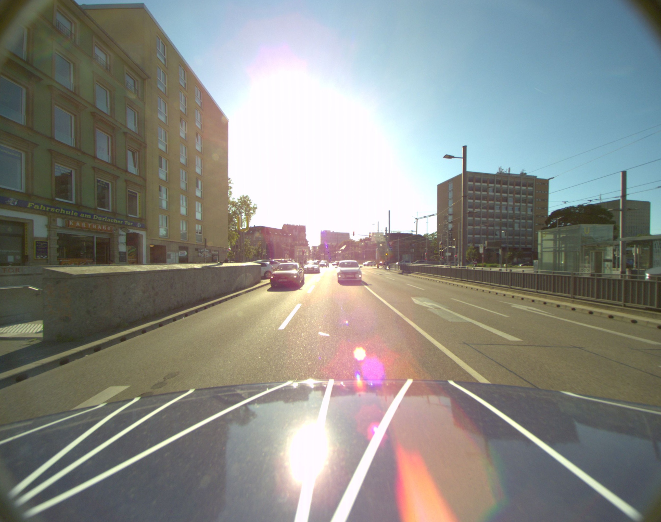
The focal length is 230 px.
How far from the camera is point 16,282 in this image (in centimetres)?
549

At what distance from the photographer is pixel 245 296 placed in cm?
1123

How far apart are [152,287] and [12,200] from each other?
42.4ft

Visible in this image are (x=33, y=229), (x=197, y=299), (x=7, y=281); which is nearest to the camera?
(x=7, y=281)

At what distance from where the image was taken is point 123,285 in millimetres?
5324

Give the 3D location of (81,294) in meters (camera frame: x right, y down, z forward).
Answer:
(-4.79, 0.59, 4.43)

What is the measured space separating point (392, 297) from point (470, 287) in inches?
267

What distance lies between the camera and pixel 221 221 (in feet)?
109

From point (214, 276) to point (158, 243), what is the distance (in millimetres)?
16312

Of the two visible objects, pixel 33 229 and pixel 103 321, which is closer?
pixel 103 321

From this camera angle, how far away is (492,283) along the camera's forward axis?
12285 mm

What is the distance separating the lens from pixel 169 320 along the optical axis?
6.35 metres

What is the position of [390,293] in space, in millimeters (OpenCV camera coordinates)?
(3018, 1533, 12034)

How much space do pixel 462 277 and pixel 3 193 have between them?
82.5 feet

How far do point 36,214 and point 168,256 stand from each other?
400 inches

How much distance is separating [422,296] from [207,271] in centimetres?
938

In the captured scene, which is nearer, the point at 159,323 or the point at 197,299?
the point at 159,323

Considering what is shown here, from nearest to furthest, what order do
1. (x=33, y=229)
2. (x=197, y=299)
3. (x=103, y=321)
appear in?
(x=103, y=321)
(x=197, y=299)
(x=33, y=229)

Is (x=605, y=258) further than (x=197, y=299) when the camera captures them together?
Yes

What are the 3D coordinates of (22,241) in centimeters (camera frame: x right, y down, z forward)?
(-1619, -115, 1216)

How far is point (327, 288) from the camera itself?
13512 mm

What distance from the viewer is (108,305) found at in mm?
4953

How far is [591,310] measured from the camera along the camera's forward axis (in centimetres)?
743
